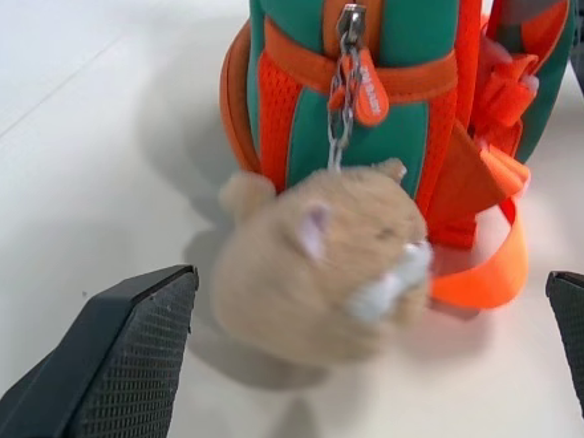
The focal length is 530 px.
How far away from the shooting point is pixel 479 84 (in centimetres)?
22.6

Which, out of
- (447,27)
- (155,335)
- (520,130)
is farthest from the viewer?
(520,130)

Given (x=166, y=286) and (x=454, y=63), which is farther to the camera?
(x=454, y=63)

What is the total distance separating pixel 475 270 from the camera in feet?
0.709

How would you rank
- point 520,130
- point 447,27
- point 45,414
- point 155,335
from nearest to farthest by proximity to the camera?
point 45,414
point 155,335
point 447,27
point 520,130

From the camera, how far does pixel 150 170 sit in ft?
1.074

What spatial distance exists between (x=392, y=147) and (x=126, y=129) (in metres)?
0.222

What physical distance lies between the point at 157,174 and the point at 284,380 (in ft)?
0.537

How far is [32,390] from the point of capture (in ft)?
0.207

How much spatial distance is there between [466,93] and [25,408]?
7.31 inches

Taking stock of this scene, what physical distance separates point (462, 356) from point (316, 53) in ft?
0.470

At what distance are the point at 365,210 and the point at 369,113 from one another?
3.2 cm

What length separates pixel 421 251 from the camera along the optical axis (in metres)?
0.164

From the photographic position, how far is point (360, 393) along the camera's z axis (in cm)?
21.1

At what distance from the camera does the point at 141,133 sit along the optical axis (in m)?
0.356

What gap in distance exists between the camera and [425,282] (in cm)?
16.4

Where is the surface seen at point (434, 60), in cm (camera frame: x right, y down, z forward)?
(5.0, -5.6, 18.3)

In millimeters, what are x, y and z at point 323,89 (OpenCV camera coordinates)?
(12, -46, 191)

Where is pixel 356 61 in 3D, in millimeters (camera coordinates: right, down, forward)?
(21, -52, 175)

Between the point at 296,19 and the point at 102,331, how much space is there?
145mm

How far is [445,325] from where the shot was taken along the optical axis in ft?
0.780

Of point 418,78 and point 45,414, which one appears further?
point 418,78

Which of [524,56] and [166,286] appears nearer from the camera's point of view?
[166,286]
